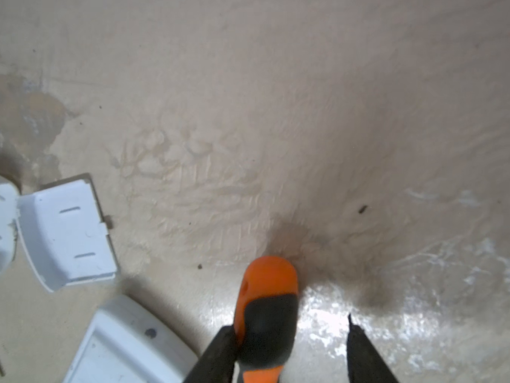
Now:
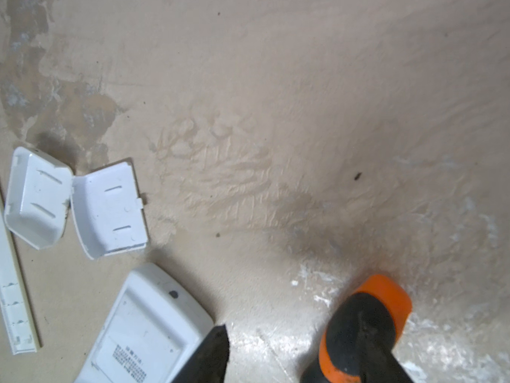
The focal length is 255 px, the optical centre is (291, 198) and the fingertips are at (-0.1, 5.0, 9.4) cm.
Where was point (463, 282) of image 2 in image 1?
[473, 326]
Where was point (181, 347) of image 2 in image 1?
out of view
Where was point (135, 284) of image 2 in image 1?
[104, 324]
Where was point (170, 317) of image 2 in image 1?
[148, 360]
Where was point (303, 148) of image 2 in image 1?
[299, 174]
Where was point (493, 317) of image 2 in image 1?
[503, 362]
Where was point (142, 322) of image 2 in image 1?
[116, 365]
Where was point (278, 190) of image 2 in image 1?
[269, 220]
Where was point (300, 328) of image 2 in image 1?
[295, 367]
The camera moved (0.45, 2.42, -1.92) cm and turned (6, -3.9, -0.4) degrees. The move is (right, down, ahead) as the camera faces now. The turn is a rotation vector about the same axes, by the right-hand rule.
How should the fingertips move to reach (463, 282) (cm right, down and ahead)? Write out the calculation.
Same point in image 1: (473, 326)
Lens distortion: small
Corrected for the turn = (473, 326) rotated by (-6, 3.9, 0.4) degrees = (513, 371)
Disparity in y = 371 - 282 = 89 px
Pixels from centre = 371 - 198 = 173 px
Depth = (focal length * move down - pixels from centre * move ahead) / disparity = (255 * 2.42 - 173 * (-1.92)) / 89 = (617.1 - (-332.16)) / 89 = 949.26 / 89 = 10.7 cm
Right of the camera ≈ 7.2 cm
Down from the camera ≈ 3.3 cm
Offset = (right, down, depth) - fingertips = (7.2, 3.3, 10.7) - (-0.1, 5.0, 9.4) = (7.3, -1.7, 1.3) cm
Between the fingers? no
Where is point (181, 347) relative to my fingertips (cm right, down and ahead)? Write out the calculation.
Same point in image 1: out of view, so can't triangulate
Depth ≈ 13.2 cm
Right of the camera ≈ -5.7 cm
Down from the camera ≈ 7.2 cm
Offset = (right, down, depth) - fingertips = (-5.7, 7.2, 13.2) - (-0.1, 5.0, 9.4) = (-5.6, 2.2, 3.8) cm
Between the fingers? no
